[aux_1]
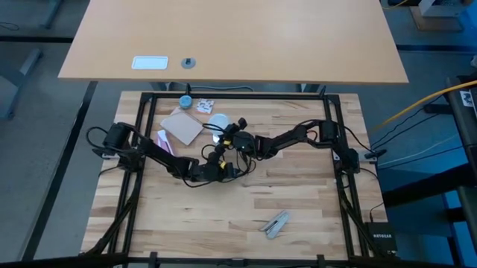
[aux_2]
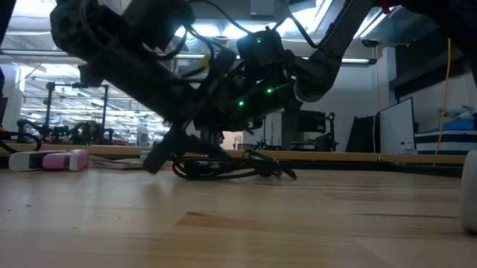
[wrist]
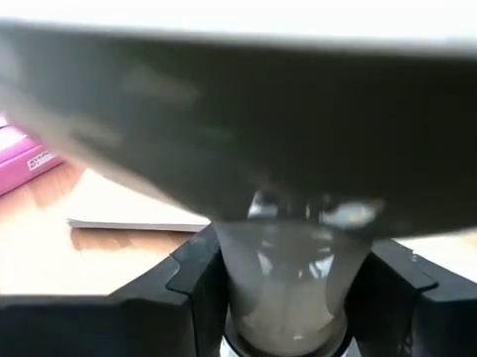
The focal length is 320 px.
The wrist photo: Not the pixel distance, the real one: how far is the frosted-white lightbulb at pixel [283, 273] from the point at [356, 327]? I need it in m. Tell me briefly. Around 0.039 m.
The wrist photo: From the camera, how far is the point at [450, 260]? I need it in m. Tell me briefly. Approximately 0.219 m.
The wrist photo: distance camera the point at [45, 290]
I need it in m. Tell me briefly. Somewhere near 0.184 m.
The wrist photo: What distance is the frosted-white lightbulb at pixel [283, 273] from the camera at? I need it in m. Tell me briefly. It's 0.064 m away.
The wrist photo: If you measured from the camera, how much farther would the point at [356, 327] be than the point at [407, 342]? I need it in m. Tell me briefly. Roughly 0.024 m.
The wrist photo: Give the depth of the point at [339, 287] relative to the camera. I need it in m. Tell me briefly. That's 0.069 m.
